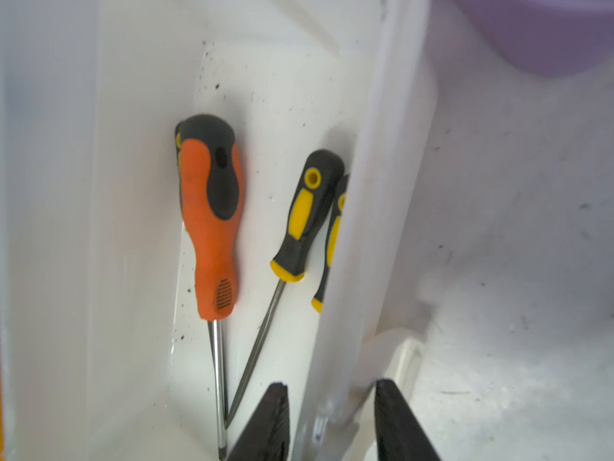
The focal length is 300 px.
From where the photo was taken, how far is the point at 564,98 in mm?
97

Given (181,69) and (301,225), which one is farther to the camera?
(181,69)

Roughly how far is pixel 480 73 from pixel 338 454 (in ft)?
0.42

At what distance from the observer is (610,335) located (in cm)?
9.7

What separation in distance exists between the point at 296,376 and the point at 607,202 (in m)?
0.15

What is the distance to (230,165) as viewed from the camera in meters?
0.16

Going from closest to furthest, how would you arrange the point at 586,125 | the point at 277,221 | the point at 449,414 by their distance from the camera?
the point at 586,125 → the point at 449,414 → the point at 277,221

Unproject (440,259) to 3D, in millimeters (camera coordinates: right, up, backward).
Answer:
(57, -11, -125)

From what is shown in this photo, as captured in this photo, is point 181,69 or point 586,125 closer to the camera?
point 586,125

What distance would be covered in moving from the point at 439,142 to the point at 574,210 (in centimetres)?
5.2

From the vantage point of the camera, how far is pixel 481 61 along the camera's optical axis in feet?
0.36

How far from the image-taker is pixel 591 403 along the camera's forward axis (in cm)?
10.2

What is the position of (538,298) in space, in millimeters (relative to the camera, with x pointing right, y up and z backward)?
(87, -24, -107)

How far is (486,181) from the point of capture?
112mm

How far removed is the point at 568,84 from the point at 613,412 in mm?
107

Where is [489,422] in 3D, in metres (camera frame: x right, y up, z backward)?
(0.076, -0.074, -0.121)

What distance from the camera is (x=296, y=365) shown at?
0.17 m

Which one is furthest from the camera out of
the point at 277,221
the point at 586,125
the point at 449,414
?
the point at 277,221

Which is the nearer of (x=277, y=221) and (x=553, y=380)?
(x=553, y=380)

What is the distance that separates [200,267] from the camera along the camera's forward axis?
6.72 inches

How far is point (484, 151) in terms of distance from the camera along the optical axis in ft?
0.37

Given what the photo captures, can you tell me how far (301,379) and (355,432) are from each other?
0.09 metres

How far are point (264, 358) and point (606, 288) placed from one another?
16.0cm
